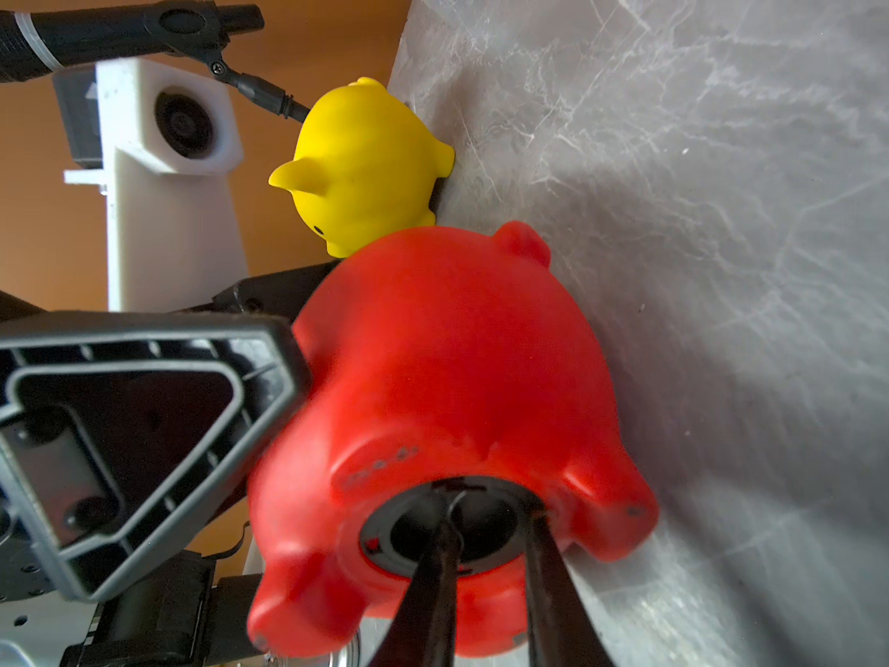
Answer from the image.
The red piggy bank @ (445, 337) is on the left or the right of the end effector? left
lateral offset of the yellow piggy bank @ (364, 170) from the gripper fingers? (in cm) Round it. left: 9
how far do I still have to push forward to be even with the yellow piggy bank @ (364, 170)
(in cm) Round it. 20
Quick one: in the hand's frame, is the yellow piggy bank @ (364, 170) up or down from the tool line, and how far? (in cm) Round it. up: 6
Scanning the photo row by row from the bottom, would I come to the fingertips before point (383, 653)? no
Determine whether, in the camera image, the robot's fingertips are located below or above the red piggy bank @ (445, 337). below
